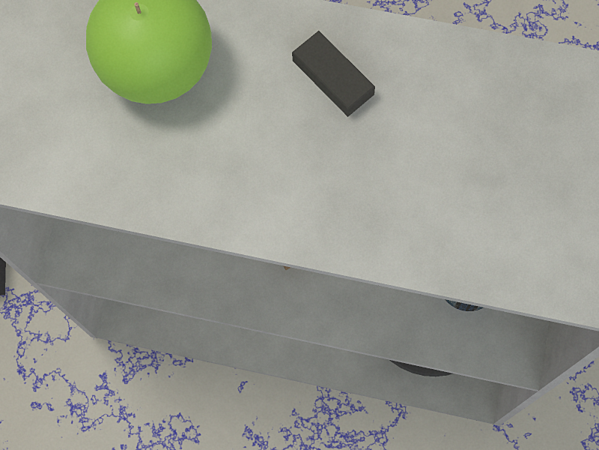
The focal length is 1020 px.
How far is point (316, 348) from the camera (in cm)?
117.6
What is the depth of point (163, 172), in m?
0.696
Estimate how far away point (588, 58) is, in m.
0.713
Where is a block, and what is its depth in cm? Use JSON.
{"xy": [333, 73], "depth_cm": 69.9}
